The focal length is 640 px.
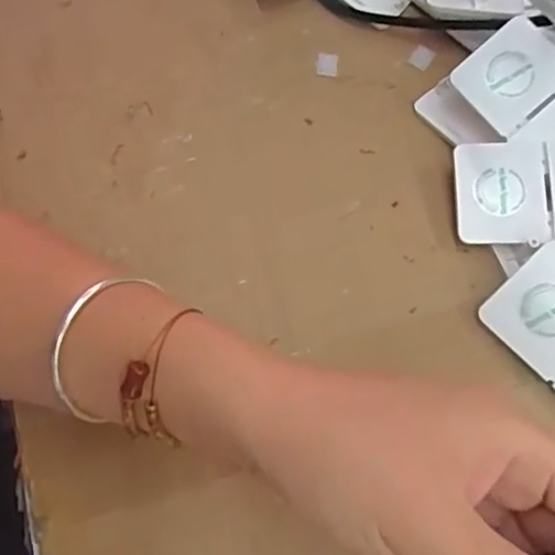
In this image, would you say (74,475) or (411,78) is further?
(411,78)

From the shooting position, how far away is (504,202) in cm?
32.9

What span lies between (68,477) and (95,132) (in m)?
0.180

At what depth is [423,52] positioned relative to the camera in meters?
0.373

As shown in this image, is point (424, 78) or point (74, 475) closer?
point (74, 475)

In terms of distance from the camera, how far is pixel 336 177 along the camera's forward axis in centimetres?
34.8

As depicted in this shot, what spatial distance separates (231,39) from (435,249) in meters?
0.171

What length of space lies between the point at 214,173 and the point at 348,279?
9.2cm

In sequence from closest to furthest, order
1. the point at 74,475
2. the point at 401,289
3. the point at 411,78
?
the point at 74,475
the point at 401,289
the point at 411,78

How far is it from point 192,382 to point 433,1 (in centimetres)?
26.0

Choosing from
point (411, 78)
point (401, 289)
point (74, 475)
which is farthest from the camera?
point (411, 78)

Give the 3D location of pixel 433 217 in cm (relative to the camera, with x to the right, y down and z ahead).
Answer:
(8.1, -3.4, 34.1)

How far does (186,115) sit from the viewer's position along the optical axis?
353 millimetres

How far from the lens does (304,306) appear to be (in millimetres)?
329

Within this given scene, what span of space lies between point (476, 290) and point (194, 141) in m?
0.168

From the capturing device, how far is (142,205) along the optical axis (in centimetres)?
33.6

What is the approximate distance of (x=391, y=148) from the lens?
351 millimetres

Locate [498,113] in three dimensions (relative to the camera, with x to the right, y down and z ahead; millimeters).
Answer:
(115, -88, 336)

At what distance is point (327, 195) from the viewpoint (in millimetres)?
345

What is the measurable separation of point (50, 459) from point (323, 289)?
152mm

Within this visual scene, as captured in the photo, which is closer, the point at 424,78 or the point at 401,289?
the point at 401,289

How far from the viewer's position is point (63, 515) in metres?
0.293

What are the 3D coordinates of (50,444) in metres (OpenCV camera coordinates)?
(-0.106, 0.075, 0.302)
